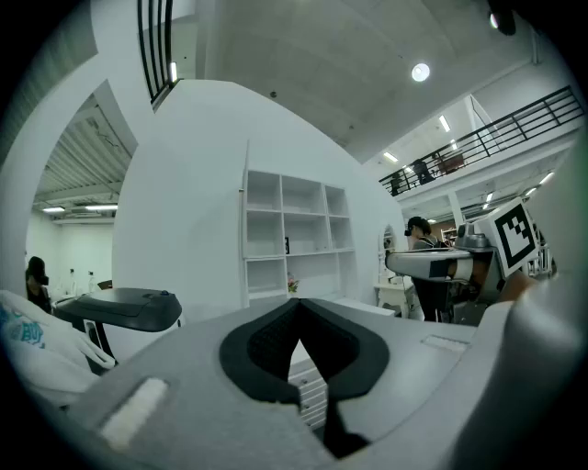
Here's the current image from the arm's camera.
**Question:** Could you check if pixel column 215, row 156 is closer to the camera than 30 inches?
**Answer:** No

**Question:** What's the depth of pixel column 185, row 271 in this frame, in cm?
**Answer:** It's about 85.2 centimeters away.

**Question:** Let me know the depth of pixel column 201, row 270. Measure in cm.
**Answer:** 90.4 centimeters, roughly.

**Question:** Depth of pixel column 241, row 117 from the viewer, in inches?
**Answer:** It's about 49.1 inches away.

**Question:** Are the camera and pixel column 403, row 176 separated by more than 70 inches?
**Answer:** Yes

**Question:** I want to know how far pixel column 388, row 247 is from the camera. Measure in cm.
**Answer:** Depth: 180.2 centimeters.

